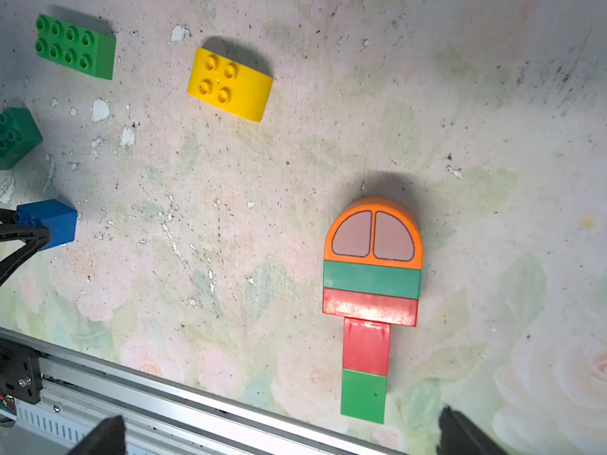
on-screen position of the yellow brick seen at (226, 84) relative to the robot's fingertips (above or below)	above
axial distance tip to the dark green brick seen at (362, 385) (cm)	11.7
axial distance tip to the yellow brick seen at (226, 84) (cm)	20.3
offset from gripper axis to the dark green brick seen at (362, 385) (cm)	6.4 to the right; 11.9 down
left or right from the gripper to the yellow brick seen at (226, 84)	left
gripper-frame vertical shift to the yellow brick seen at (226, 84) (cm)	6.5 up
